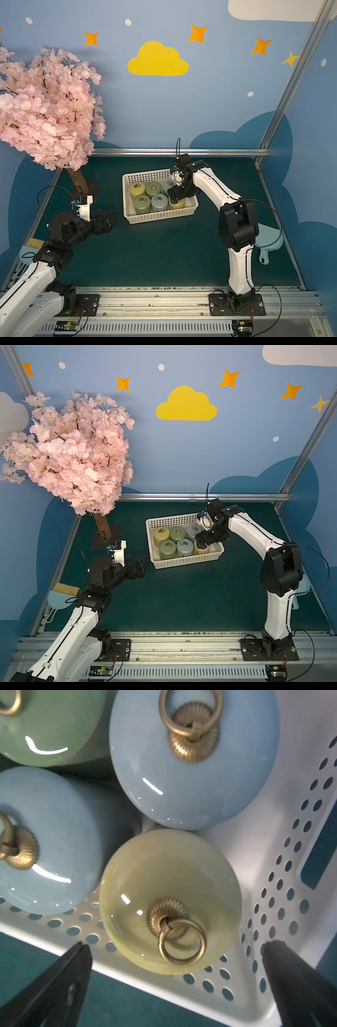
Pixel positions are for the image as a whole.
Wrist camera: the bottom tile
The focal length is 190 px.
I'm aiming for the blue canister near (x=33, y=842): left or right from here?
left
how far sideways is the yellow tea canister near (x=167, y=877) from the tool tip
0.4 centimetres to the left
The basket near (x=327, y=906) — how much sideways and how much up or down to line up?
9.1 centimetres to the right, 1.1 centimetres up
